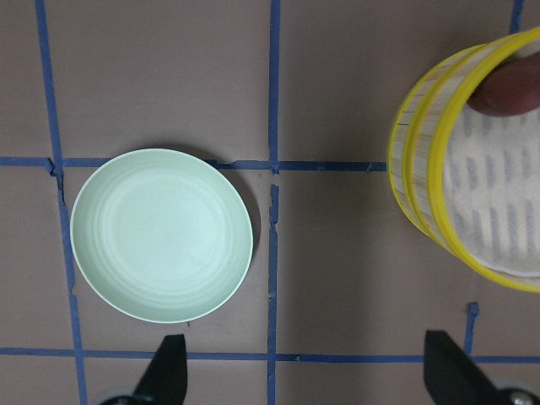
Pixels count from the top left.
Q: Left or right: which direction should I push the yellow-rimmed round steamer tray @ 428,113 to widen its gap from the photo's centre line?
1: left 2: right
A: 2
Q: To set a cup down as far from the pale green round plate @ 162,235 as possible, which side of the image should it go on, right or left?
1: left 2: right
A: 2
